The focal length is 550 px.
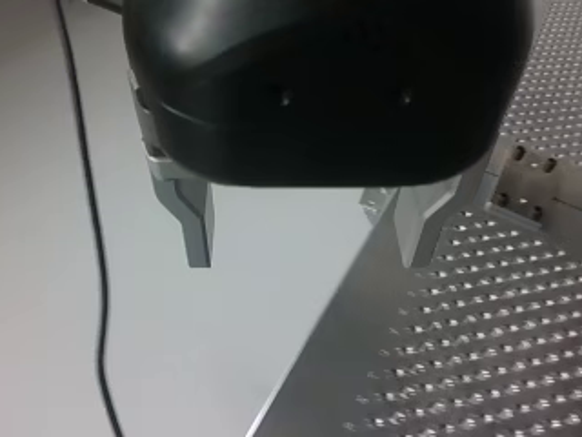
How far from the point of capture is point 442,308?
1.359ft

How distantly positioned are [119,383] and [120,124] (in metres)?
0.30

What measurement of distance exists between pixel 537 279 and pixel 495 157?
5.81 inches

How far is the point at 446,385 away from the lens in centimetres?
36.7

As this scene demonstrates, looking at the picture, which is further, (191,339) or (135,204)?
(135,204)

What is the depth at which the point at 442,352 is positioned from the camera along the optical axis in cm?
38.4

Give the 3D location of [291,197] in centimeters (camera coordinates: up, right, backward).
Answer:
(1.8, 0.1, -47.5)

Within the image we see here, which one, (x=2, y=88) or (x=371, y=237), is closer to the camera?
(x=371, y=237)

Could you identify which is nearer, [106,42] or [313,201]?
[313,201]

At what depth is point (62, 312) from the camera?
0.42 meters

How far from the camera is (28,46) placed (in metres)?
0.68

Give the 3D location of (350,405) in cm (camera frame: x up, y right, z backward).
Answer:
(-11.7, 3.7, -34.6)

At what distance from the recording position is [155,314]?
37.5 cm

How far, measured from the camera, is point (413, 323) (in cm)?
39.8

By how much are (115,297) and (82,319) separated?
0.193 ft

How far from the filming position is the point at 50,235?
1.554ft

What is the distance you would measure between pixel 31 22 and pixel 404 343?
645mm

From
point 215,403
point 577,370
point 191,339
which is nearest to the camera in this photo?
point 215,403

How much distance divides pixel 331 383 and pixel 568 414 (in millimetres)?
155

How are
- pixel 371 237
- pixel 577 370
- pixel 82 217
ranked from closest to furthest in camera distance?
1. pixel 577 370
2. pixel 371 237
3. pixel 82 217

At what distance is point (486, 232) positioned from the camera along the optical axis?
47.6cm

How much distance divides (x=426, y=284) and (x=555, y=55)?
454 millimetres

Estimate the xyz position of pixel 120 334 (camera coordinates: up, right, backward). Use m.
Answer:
(-0.077, -0.113, -0.361)
